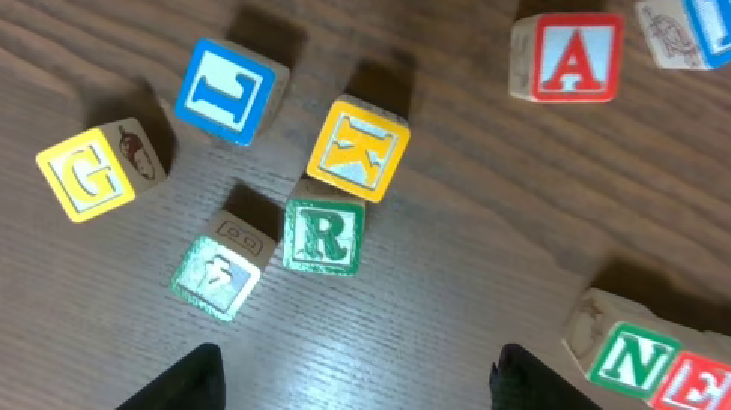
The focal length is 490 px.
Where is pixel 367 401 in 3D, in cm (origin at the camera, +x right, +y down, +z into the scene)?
(0.1, 9.8, 24.5)

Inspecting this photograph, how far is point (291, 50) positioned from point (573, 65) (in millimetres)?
107

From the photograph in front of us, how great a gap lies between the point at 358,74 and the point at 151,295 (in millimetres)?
142

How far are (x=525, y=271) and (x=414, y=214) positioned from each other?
0.189ft

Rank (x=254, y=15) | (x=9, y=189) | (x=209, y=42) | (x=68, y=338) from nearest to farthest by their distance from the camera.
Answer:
(x=209, y=42) → (x=254, y=15) → (x=9, y=189) → (x=68, y=338)

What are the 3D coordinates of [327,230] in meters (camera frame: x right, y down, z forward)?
(-0.015, 0.010, 0.187)

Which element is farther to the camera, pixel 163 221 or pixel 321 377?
pixel 321 377

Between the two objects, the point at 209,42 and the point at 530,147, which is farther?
the point at 530,147

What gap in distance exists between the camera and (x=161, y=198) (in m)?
0.217

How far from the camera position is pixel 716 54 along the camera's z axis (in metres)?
0.166

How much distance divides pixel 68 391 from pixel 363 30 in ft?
0.762

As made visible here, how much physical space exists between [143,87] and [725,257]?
10.38 inches

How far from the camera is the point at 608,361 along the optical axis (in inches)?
7.90

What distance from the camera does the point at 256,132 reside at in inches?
7.05

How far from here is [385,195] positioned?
21.4cm

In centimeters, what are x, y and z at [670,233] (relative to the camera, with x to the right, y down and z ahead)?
(13.3, 1.2, 21.6)

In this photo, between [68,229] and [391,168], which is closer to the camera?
[391,168]

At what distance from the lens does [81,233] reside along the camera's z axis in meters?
0.222

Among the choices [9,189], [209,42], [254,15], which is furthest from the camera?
[9,189]

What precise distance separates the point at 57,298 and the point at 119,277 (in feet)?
0.114

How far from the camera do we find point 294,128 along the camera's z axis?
0.206m

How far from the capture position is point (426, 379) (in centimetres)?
24.0

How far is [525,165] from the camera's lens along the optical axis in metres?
0.209
